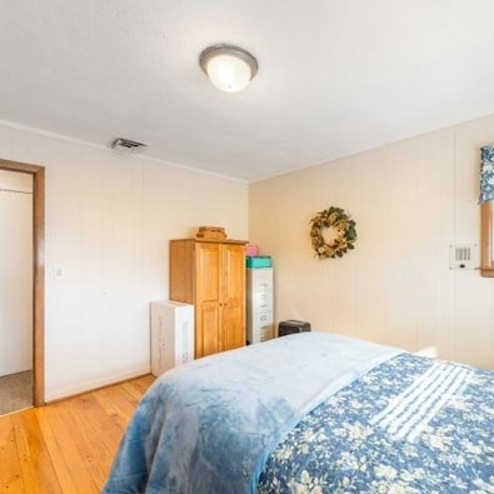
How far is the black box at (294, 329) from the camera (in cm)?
373.4
